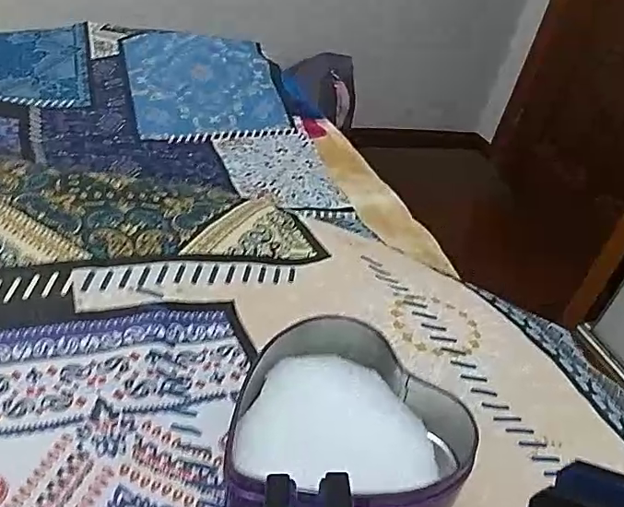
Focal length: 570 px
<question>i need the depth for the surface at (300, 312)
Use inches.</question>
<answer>12.4 inches</answer>
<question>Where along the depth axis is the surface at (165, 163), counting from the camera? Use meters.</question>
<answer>0.591 meters</answer>
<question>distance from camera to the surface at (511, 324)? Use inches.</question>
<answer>13.2 inches</answer>
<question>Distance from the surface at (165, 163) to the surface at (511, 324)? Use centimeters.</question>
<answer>40.3 centimeters</answer>
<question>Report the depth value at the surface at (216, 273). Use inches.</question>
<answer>12.4 inches</answer>
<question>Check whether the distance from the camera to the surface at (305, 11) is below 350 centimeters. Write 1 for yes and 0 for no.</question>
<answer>1</answer>
